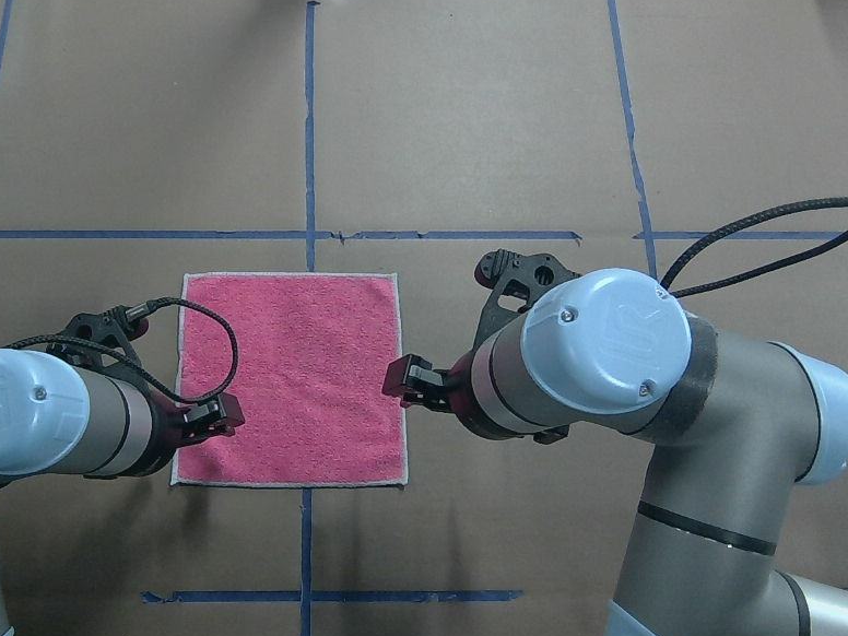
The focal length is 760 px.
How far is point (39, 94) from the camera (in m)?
0.965
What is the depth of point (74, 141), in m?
0.937
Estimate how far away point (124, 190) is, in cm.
92.1
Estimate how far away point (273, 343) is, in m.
0.847
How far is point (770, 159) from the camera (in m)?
0.939
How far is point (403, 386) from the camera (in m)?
0.615
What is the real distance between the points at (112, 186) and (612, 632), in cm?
72.9
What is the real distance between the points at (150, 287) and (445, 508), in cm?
40.7
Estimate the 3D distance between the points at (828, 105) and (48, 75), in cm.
99.6
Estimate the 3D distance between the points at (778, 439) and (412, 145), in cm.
61.3
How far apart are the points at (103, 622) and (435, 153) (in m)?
0.642
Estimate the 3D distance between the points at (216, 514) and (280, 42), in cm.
60.4
